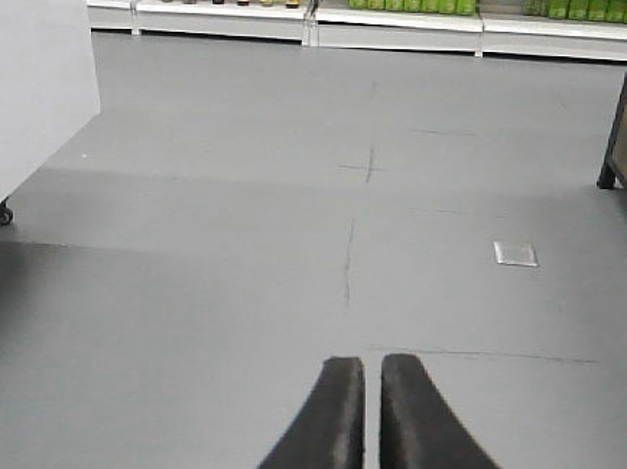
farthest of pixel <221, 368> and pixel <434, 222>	pixel <434, 222>
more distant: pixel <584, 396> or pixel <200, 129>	pixel <200, 129>
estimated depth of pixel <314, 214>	2.20 meters
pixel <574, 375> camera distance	1.55 meters
